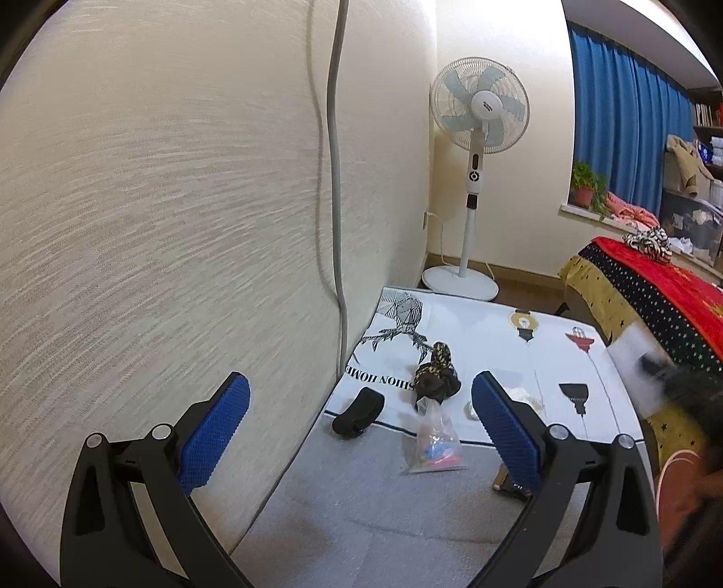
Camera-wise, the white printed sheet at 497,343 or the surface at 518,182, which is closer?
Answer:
Looks like the white printed sheet at 497,343.
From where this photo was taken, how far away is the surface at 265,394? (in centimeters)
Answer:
Maybe 20.0 centimeters.
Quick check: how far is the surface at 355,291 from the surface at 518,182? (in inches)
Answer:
51.8 inches
